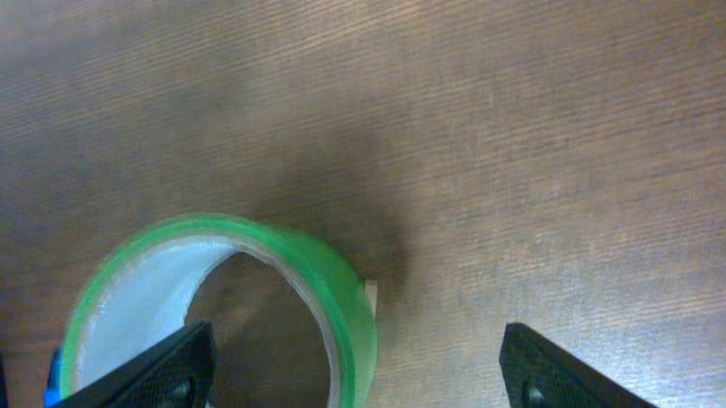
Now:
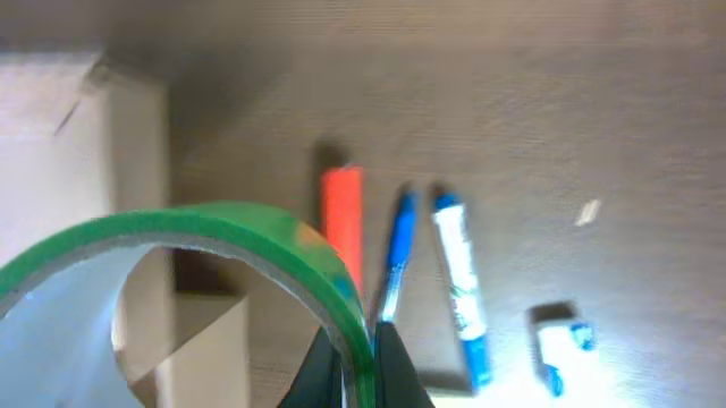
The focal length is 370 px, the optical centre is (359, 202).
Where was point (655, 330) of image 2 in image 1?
out of view
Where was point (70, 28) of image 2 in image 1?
out of view
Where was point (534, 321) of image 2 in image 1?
out of view
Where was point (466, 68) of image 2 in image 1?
[118, 142]
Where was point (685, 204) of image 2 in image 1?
[492, 249]
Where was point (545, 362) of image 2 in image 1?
out of view
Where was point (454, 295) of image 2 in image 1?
out of view
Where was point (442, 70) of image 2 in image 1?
[89, 155]
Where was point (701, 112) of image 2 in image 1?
[456, 102]
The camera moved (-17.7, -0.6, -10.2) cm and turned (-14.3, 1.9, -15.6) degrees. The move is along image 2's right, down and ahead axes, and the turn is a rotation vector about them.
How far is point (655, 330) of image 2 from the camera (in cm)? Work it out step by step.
Same point in image 1: out of view, so can't triangulate
Estimated depth ≈ 25.7 cm
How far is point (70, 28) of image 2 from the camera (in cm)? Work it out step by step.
Same point in image 1: out of view, so can't triangulate
Estimated depth ≈ 28.5 cm
